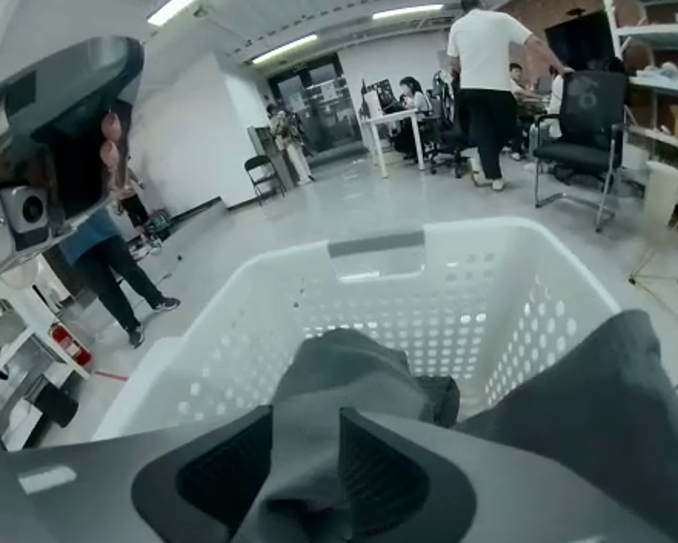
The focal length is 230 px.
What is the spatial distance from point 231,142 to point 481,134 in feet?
12.773

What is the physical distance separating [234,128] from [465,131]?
3.597 meters

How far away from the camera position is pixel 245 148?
380.3 centimetres

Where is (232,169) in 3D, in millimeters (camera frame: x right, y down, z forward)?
(-1963, -1979, 4003)

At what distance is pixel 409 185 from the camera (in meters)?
2.497

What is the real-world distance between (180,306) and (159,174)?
13.335 ft

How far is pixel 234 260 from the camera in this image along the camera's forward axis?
2.063 meters

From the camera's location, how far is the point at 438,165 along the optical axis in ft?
8.694

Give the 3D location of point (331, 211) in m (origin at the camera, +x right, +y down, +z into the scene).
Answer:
(-0.075, -0.631, 2.423)

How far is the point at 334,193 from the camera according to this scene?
306.4cm

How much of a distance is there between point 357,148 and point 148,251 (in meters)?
5.264

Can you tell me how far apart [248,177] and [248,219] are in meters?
1.346

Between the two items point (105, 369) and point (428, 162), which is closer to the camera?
point (105, 369)

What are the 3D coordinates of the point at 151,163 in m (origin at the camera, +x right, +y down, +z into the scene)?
(-3.747, -2.342, 3.699)

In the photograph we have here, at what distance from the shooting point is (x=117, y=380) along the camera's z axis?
3.292 feet

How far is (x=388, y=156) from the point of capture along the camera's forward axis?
12.317 feet

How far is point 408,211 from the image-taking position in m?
1.918

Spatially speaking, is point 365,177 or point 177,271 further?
point 365,177

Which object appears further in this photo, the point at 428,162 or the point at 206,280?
the point at 428,162

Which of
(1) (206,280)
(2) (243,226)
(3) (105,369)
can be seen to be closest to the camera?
(3) (105,369)

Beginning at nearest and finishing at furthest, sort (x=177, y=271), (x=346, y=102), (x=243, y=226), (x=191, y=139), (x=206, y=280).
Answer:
1. (x=206, y=280)
2. (x=177, y=271)
3. (x=243, y=226)
4. (x=191, y=139)
5. (x=346, y=102)

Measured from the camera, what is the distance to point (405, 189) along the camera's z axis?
2.407 metres

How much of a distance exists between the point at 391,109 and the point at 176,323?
3.251 meters
